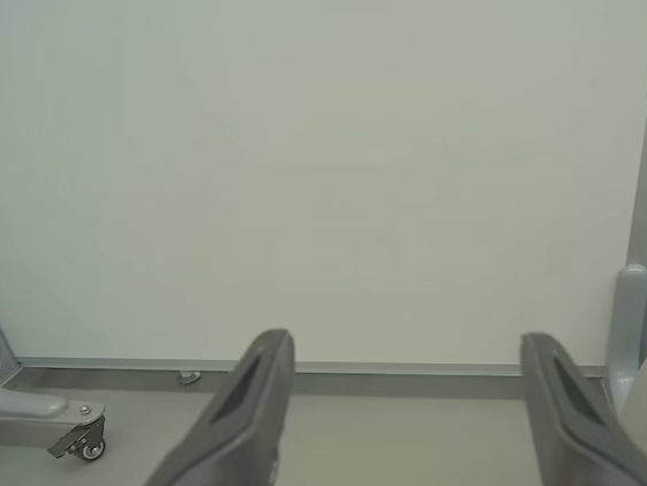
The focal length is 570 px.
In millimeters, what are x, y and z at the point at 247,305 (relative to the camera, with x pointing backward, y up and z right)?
(-789, -87, -102)

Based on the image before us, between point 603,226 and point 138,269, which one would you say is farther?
point 138,269

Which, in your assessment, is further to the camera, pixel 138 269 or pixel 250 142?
pixel 138 269

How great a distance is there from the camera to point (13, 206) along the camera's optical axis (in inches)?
31.64

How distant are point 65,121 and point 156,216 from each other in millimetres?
151

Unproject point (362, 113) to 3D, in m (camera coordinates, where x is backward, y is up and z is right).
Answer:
(-0.648, 0.143, 0.046)

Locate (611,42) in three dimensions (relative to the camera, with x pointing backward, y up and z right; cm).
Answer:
(-56.1, 20.3, 29.2)

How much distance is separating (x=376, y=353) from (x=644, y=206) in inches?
15.26

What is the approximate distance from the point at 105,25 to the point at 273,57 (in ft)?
0.634

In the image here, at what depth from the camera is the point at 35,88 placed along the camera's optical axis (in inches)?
28.59

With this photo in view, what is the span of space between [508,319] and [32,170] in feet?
2.104

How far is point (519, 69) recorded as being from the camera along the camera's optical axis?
0.592 m

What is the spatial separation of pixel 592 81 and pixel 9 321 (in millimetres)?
867

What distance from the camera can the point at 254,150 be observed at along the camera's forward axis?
0.696 metres

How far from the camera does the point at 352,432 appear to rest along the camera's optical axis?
766mm

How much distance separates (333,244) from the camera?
0.722 metres

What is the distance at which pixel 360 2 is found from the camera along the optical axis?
23.78 inches

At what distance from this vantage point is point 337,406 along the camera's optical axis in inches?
32.39

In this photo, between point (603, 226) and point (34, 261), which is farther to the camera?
point (34, 261)

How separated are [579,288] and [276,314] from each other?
1.315 ft

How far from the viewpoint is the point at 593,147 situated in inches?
23.74
